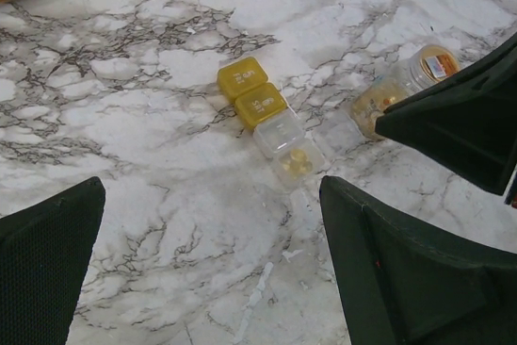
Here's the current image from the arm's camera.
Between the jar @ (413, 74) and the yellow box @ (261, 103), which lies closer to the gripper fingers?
yellow box

